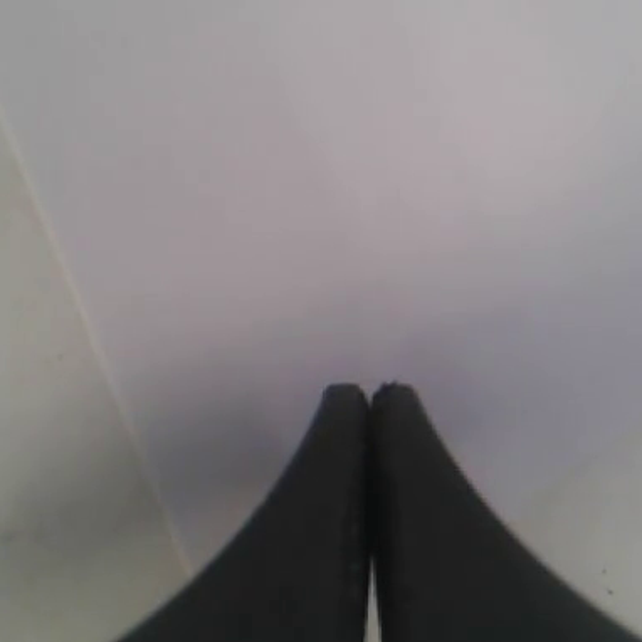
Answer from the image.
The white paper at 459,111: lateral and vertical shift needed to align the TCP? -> Before approaching the white paper at 459,111, the arm must first move 0.7 inches to the right and 1.5 inches up.
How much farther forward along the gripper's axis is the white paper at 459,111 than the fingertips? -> The along-axis distance from the fingertips to the white paper at 459,111 works out to 1.8 inches.
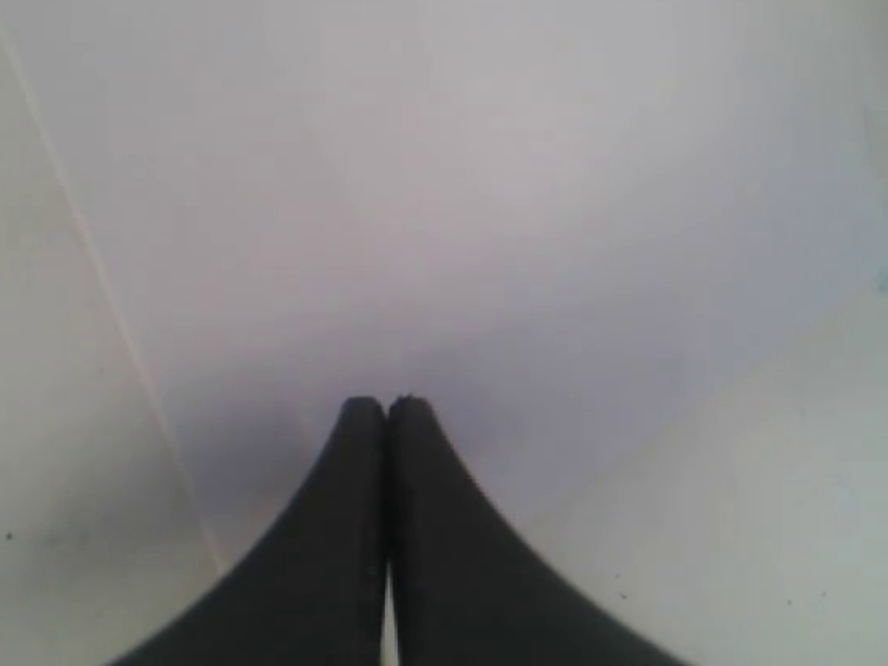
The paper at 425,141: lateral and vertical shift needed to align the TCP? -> Before approaching the paper at 425,141, the arm must first move 0.3 inches to the right and 1.6 inches up.
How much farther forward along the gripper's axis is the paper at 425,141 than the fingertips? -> The along-axis distance from the fingertips to the paper at 425,141 works out to 1.5 inches.
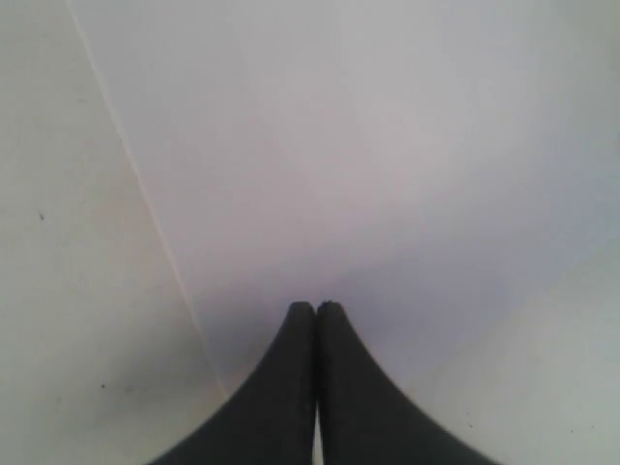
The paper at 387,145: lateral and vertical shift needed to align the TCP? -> Before approaching the paper at 387,145, the arm must first move 0.9 inches to the right and 1.5 inches up.
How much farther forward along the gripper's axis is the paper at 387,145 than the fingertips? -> The along-axis distance from the fingertips to the paper at 387,145 works out to 1.8 inches.
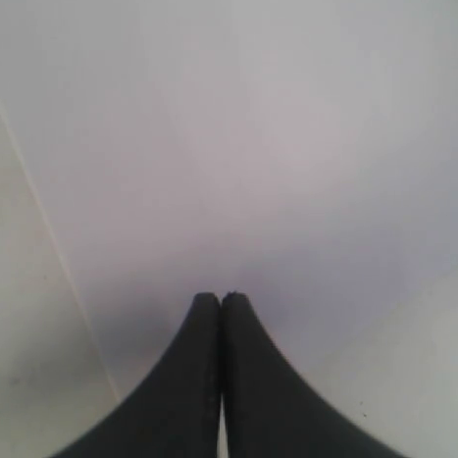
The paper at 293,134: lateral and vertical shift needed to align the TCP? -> Before approaching the paper at 293,134, the arm must first move 0.9 inches to the right and 1.5 inches up.
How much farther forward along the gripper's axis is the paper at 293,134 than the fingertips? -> The along-axis distance from the fingertips to the paper at 293,134 works out to 1.9 inches.
